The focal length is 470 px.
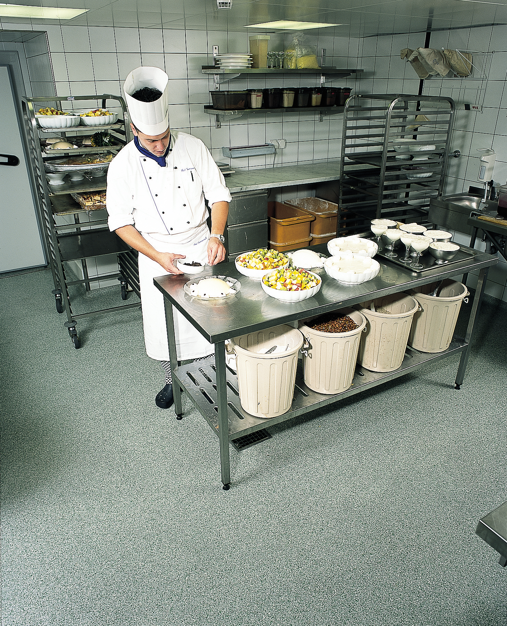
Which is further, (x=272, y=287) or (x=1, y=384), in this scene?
(x=1, y=384)

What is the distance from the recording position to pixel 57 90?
3.81 metres

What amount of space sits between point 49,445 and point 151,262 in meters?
1.19

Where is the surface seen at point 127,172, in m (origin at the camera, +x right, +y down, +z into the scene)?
(-0.66, -0.74, 2.46)

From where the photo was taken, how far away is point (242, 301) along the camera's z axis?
2.21 metres

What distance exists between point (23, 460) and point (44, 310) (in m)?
1.92

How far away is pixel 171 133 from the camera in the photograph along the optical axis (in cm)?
260

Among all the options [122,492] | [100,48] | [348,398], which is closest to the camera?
[122,492]

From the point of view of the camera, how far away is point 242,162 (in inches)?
192

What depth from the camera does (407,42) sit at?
4.50m

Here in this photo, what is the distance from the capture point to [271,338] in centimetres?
249

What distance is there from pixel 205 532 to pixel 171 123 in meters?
3.62

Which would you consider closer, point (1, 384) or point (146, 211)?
point (146, 211)

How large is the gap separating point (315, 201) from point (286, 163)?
53 centimetres

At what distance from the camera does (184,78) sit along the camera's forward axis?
14.0 feet

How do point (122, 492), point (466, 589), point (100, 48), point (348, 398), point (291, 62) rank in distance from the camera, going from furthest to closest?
point (291, 62) > point (100, 48) > point (348, 398) > point (122, 492) > point (466, 589)

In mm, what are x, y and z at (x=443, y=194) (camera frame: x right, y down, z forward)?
(1807, -1130, 4430)

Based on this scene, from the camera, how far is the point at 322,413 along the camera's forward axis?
2.87 m

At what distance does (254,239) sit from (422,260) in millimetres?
2142

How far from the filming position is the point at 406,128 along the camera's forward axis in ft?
14.7

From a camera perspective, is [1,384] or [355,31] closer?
[1,384]

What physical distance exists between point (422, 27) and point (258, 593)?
4.39 meters

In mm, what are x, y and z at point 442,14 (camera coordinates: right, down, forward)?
(1249, -1972, 3078)
